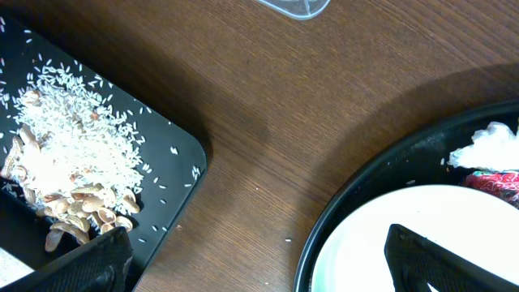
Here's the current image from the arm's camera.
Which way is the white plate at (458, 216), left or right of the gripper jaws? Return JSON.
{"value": "right"}

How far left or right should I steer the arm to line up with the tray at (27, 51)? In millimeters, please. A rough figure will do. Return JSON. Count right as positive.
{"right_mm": -217}

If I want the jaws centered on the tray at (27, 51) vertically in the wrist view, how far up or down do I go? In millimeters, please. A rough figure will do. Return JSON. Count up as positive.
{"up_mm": 45}

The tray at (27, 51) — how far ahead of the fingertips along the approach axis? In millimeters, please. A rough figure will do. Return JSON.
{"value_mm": 187}

